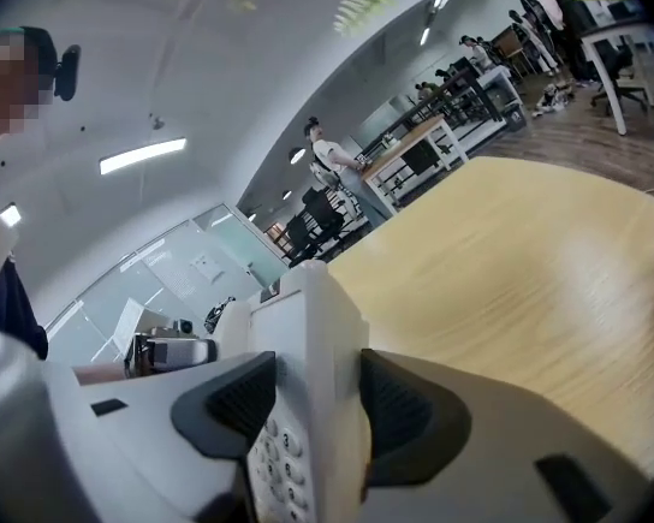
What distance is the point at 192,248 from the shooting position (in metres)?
2.67

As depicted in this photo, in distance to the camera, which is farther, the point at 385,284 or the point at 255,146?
the point at 255,146

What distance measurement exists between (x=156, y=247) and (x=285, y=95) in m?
3.22

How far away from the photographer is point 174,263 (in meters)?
2.35

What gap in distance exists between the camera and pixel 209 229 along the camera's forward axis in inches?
121.99

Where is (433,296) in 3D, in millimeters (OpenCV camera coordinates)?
(133, 43, 209)

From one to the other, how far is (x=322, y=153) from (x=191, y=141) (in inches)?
121.34

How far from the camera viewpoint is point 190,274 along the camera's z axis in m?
2.46

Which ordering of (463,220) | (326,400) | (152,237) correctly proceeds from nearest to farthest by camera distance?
(326,400) < (463,220) < (152,237)

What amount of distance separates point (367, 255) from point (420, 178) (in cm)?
298.5

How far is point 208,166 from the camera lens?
337.8 cm

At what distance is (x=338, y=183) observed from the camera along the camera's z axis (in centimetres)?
207.7

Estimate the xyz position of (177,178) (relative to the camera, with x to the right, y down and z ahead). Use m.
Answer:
(-3.089, -1.749, 2.912)

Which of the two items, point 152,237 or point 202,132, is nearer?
point 152,237

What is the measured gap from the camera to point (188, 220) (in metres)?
2.80

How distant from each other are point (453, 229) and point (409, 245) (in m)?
0.09

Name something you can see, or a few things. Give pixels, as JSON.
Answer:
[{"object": "telephone", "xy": [307, 319]}]

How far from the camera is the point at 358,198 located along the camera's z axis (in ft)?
7.25
